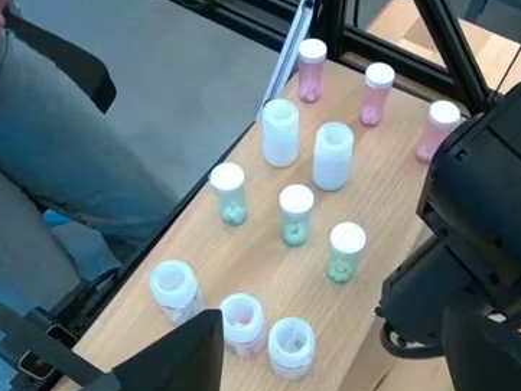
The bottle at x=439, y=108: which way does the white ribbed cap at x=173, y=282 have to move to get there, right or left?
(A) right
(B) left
A
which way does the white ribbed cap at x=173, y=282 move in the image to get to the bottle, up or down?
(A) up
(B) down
A
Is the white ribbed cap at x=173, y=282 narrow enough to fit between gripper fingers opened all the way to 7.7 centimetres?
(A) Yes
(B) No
A
